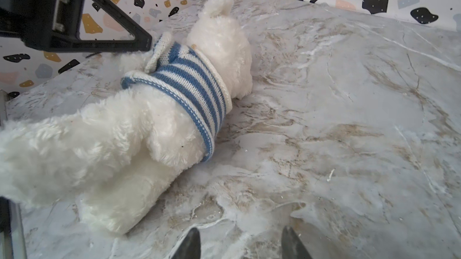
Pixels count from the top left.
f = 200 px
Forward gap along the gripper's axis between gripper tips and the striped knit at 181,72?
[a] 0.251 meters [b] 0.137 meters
b

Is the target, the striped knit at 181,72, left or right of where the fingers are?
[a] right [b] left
b

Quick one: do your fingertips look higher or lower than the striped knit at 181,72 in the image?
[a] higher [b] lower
b

